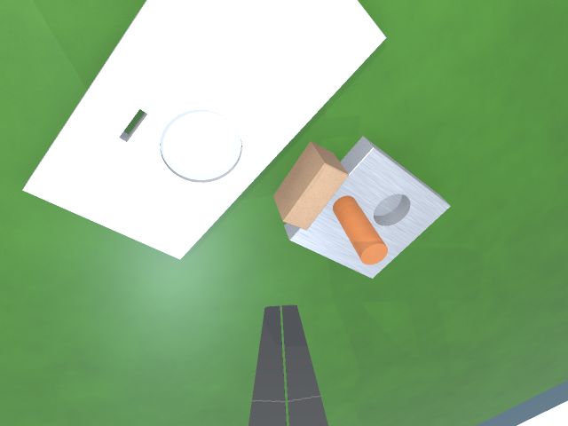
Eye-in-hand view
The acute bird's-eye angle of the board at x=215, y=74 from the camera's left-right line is 46 degrees.
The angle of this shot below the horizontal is 51 degrees.
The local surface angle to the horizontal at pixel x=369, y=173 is 0 degrees.
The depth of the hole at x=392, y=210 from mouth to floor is 1.4 centimetres.
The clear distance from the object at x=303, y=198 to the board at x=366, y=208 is 0.5 centimetres.
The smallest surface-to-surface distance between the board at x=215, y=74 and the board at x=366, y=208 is 4.6 centimetres.
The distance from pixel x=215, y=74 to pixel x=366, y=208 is 14.8 centimetres.
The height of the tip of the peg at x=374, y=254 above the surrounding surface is 5.4 centimetres.
